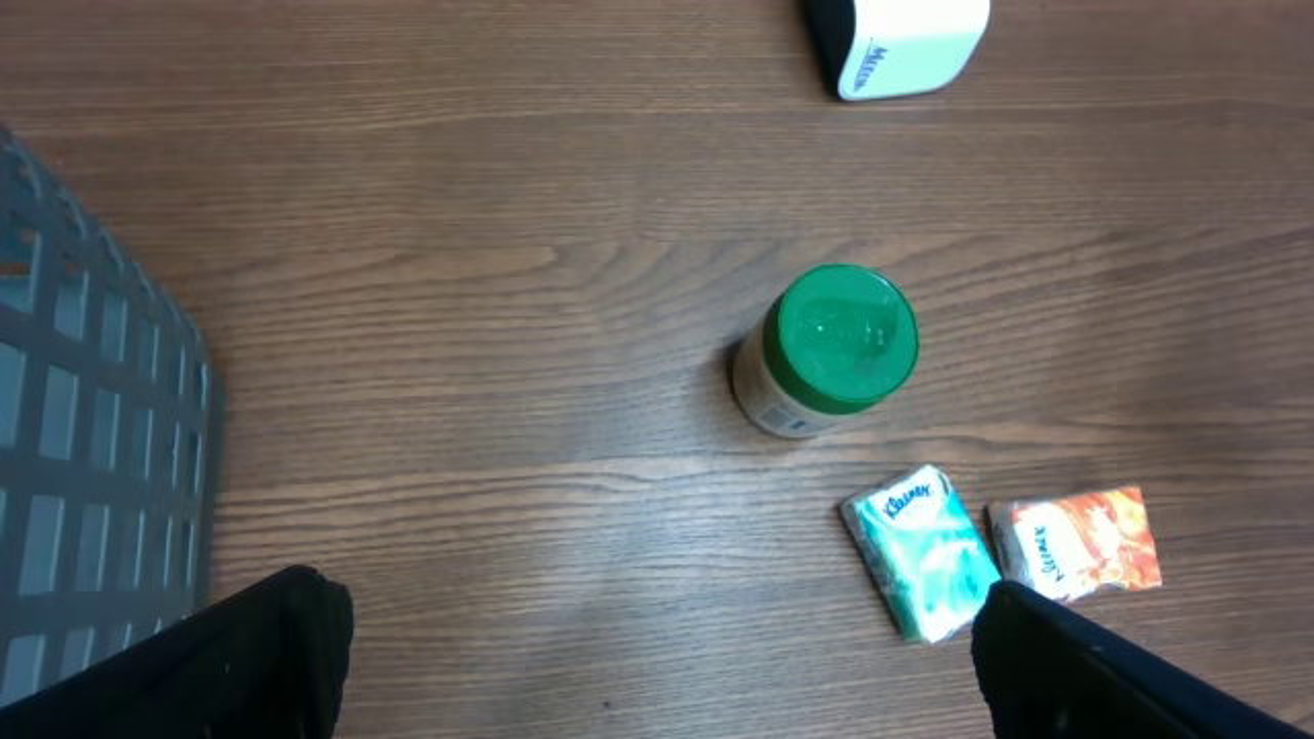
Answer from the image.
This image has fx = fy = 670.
[request] If you read the photo like a line of English text, does the orange tissue pack at column 1074, row 542 come before or after the middle?
[reply] After.
[request] Which border of the image, right or left, is farther from the orange tissue pack at column 1074, row 542?
[reply] Left.
